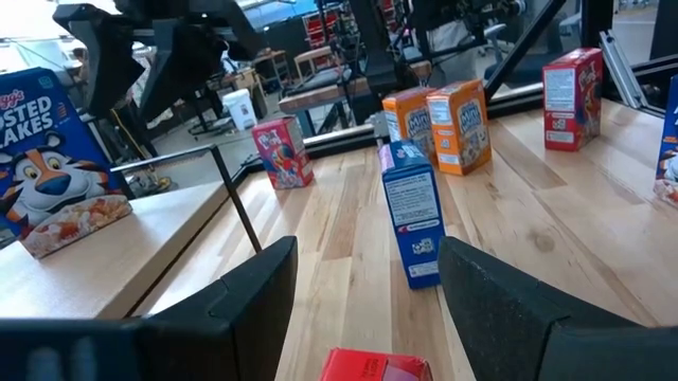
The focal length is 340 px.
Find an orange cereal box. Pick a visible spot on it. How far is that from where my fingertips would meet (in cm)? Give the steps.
Where the fingertips would meet: at (373, 253), depth ≈ 11.0 cm
Orange cereal box: at (458, 109), depth ≈ 47.0 cm
Ahead = object depth − fingertip depth = 47.0 − 11.0 = 36.0 cm
Right of the fingertips ≈ 15.1 cm
Down from the fingertips ≈ -13.4 cm
Distance = √(ahead² + right² + down²) = √(36.0² + 15.1² + (-13.4)²) = 41.3 cm
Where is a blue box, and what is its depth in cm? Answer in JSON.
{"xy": [408, 178], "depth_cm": 27.5}
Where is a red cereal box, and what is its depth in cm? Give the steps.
Pixel: (352, 365)
Edges: (325, 364), (428, 364)
Size in the image = 428 − 325 = 103 px
Real size ≈ 3.7 cm
Distance = focal length × real size / size in the image = 340 × 3.7 / 103 = 12.2 cm
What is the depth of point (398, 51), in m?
0.64
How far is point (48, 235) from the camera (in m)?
0.25
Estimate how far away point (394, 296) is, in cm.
32.6
